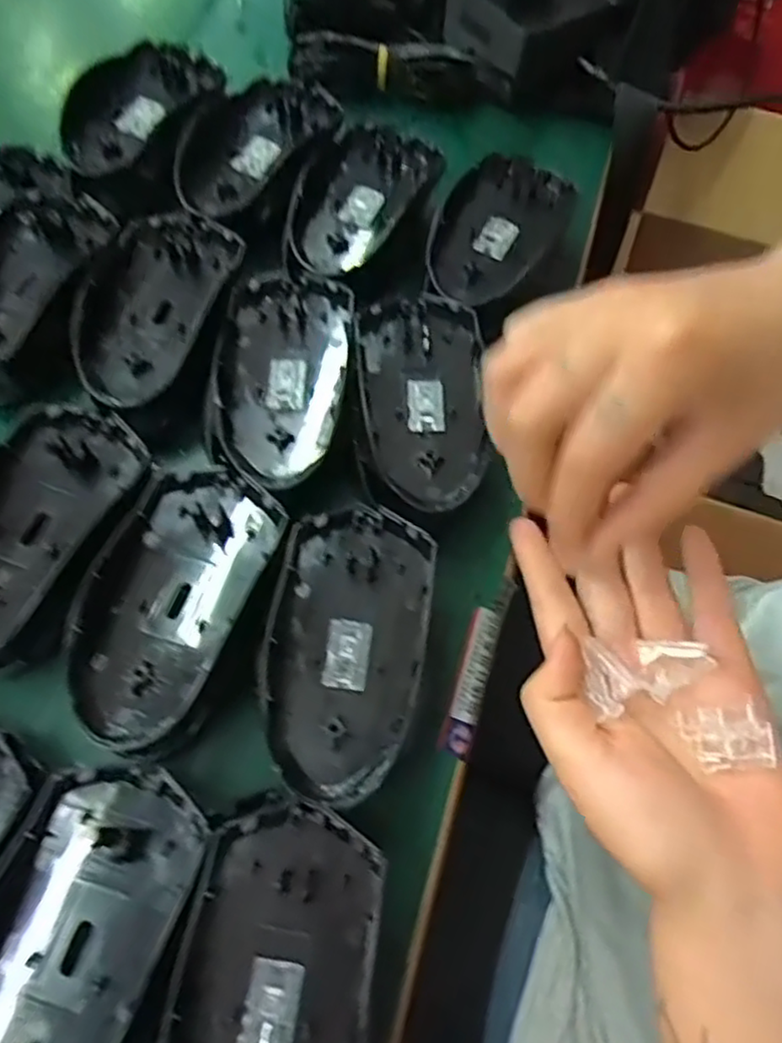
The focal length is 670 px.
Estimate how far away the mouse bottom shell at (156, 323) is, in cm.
32.4
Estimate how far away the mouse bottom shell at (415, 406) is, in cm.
31.3
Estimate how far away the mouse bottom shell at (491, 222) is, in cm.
35.5
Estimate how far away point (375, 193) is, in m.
0.360
